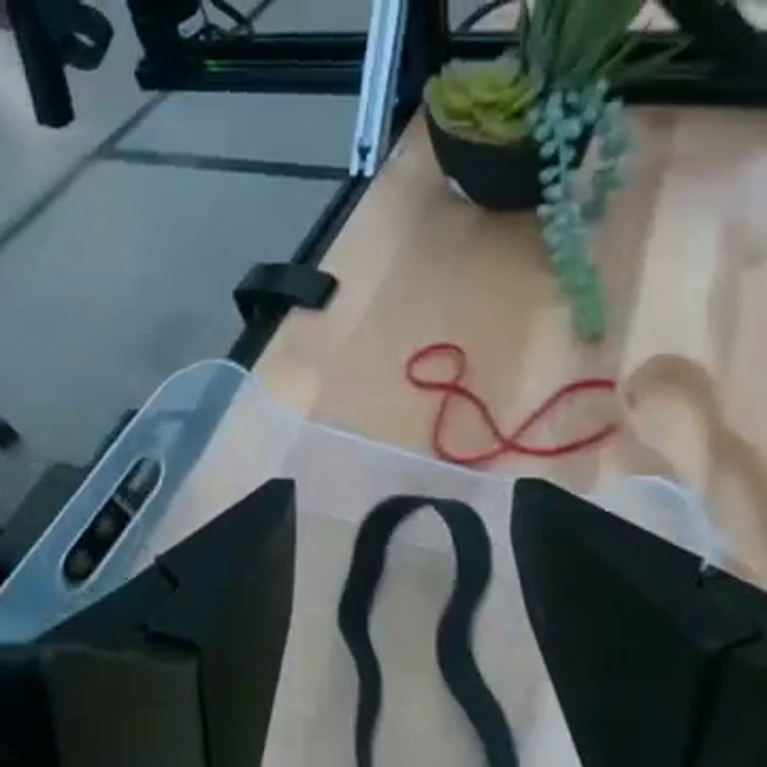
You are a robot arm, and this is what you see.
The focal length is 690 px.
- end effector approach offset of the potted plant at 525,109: 30.2 cm
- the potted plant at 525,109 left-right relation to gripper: right
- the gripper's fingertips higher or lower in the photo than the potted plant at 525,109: lower
